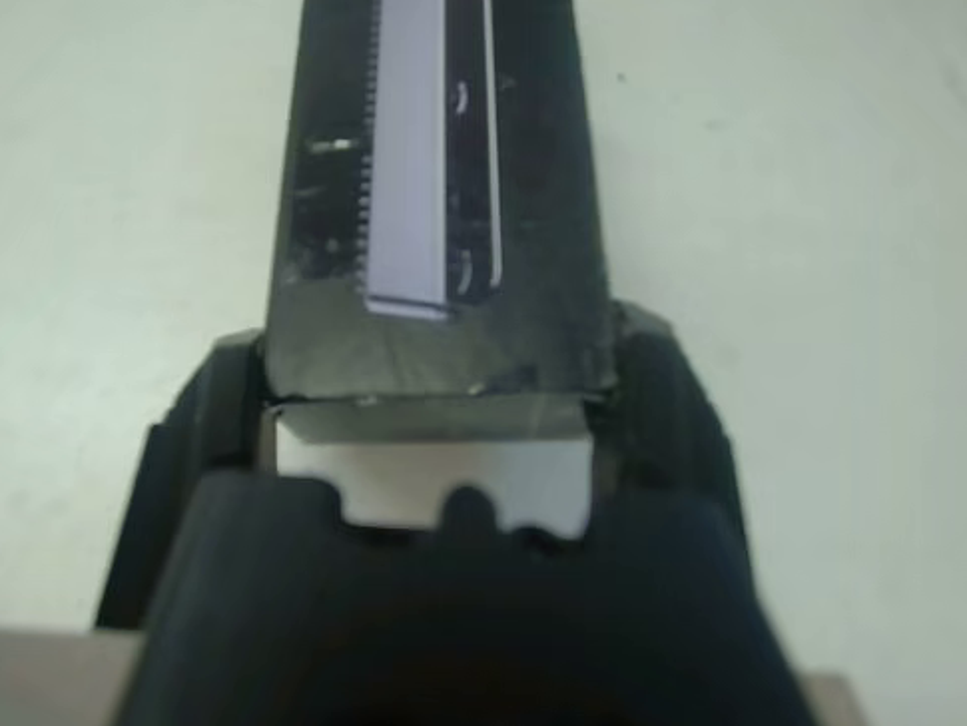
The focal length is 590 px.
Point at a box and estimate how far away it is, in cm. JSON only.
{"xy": [441, 310], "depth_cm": 9.0}
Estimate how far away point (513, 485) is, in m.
0.14
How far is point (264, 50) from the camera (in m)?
0.18
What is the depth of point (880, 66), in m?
0.19
